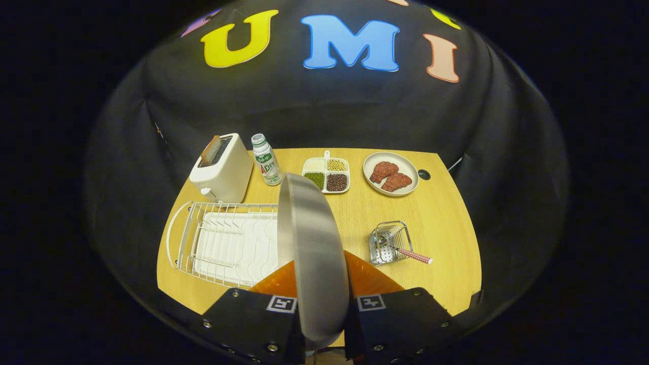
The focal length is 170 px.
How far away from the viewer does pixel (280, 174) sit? 19.8 in
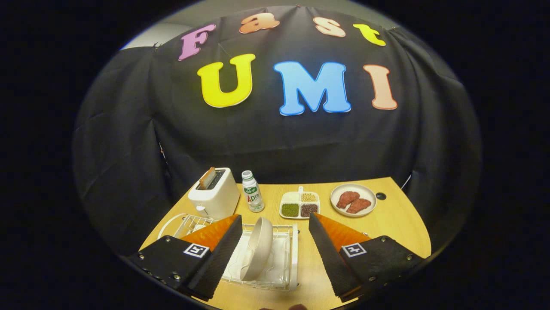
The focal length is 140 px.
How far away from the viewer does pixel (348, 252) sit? 2.4 in
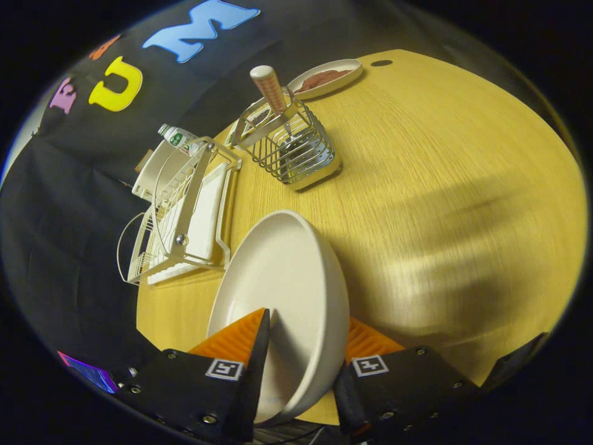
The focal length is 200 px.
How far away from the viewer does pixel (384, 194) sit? 6.8 in
